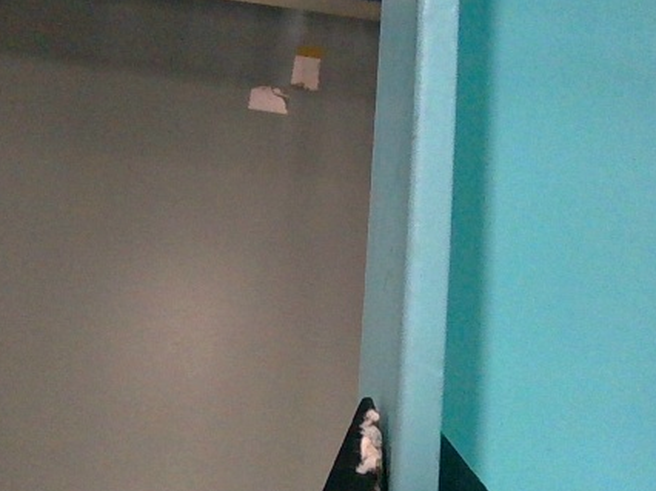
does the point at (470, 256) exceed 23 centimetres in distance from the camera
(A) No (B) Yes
A
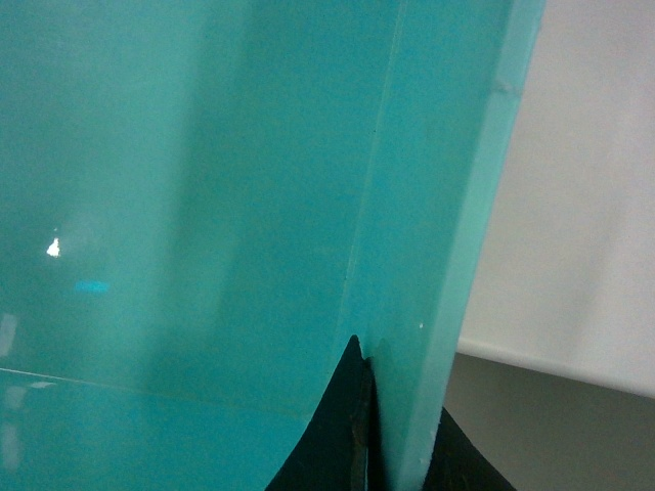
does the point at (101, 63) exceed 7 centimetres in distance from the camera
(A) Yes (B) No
A
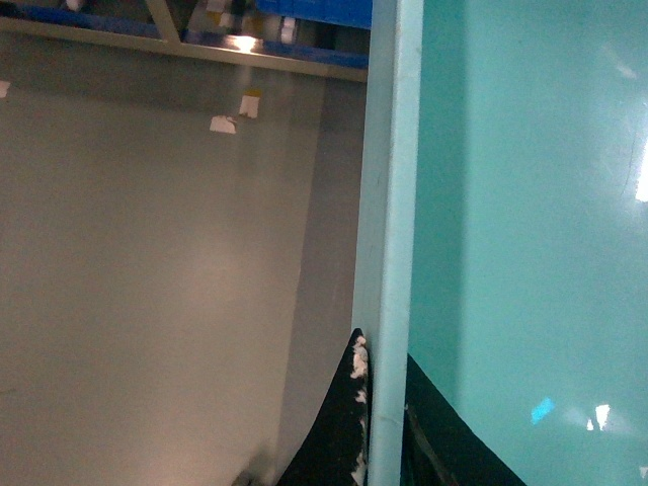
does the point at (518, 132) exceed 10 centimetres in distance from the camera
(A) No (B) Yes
B
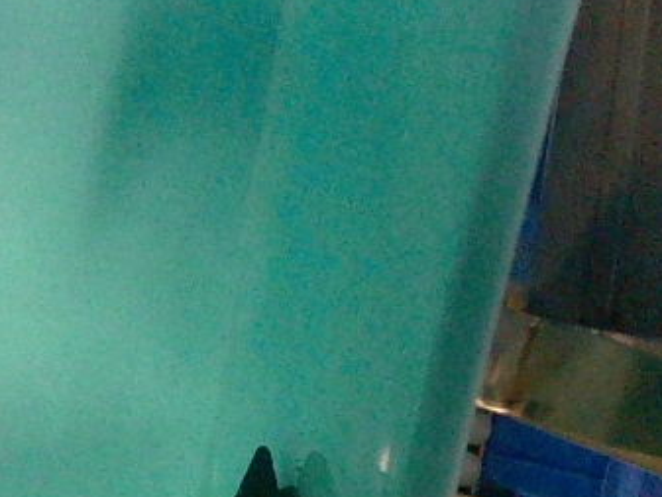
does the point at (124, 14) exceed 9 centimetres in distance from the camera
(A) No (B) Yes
B
